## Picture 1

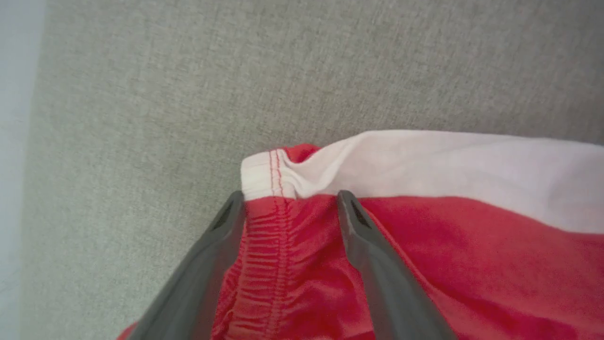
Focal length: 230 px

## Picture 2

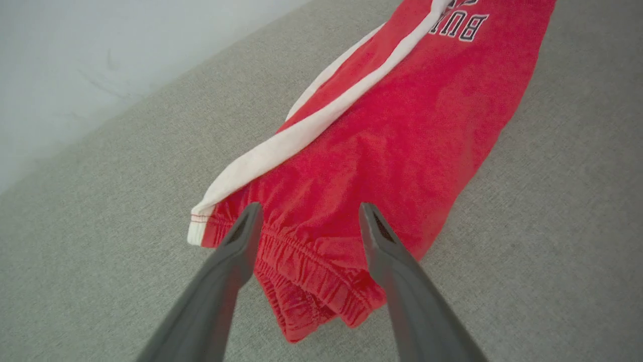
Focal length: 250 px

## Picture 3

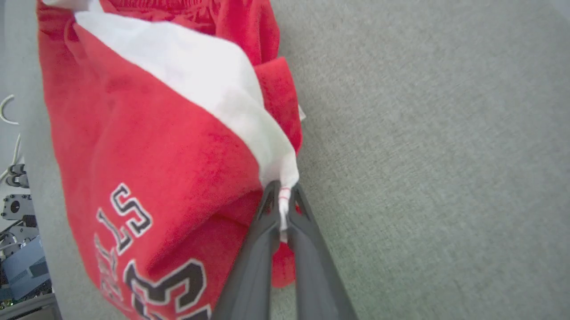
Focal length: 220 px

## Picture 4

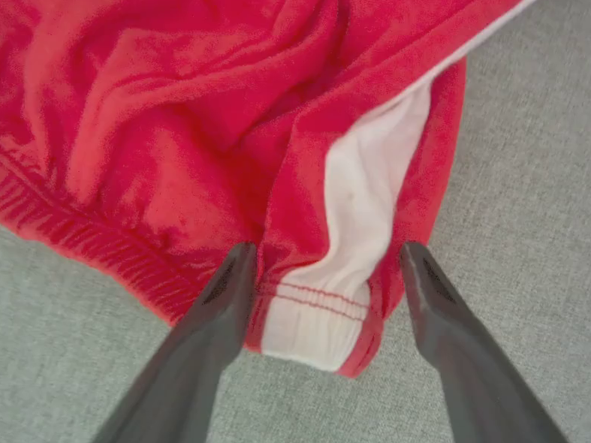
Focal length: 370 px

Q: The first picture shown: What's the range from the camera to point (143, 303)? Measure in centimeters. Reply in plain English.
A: The camera's distance to point (143, 303) comes out to 15 cm.
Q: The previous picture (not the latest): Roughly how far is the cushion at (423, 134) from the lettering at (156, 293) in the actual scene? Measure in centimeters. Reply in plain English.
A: Going straight from the cushion at (423, 134) to the lettering at (156, 293) covers 16 cm.
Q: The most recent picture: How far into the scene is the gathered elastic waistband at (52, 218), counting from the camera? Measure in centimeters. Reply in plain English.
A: Seen from the camera, the gathered elastic waistband at (52, 218) lies at a depth of 15 cm.
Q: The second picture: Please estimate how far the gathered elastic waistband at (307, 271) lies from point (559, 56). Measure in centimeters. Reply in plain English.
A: The direct distance between the gathered elastic waistband at (307, 271) and point (559, 56) works out to 30 cm.
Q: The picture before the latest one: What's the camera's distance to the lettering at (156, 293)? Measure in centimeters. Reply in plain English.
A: The lettering at (156, 293) sits 7 cm from the camera.
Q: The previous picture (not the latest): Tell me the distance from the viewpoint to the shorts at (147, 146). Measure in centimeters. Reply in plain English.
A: The shorts at (147, 146) sit 9 cm from the camera.
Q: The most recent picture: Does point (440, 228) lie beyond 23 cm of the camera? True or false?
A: False
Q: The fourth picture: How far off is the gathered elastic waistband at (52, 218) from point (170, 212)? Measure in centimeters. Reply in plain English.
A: Going straight from point (170, 212) to the gathered elastic waistband at (52, 218) covers 5 cm.
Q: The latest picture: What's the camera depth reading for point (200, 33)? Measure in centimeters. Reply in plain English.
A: The distance between the lens and point (200, 33) is 14 cm.
